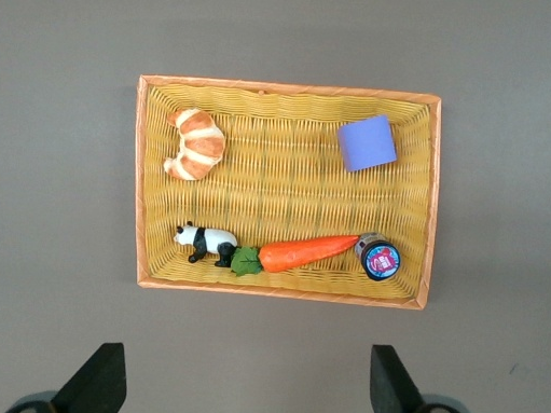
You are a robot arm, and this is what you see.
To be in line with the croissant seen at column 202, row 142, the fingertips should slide 8.6 centimeters to the left.
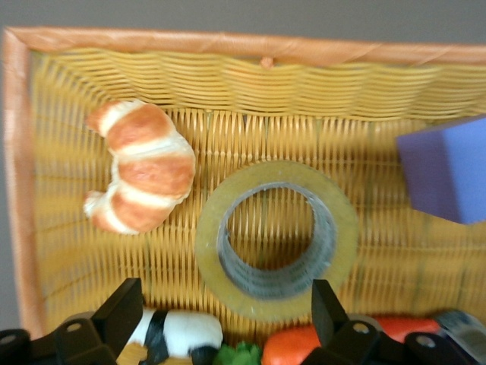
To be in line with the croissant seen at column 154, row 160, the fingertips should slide 5.0 centimeters to the left.
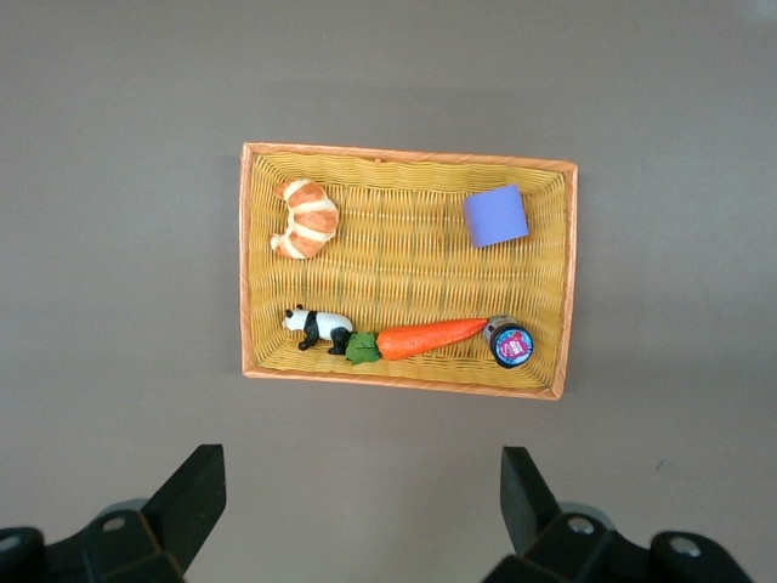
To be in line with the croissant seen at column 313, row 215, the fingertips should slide 8.5 centimeters to the left.
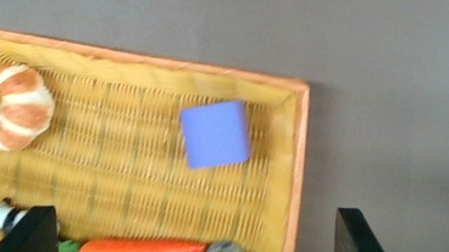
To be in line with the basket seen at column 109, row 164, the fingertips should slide 12.6 centimeters to the left.
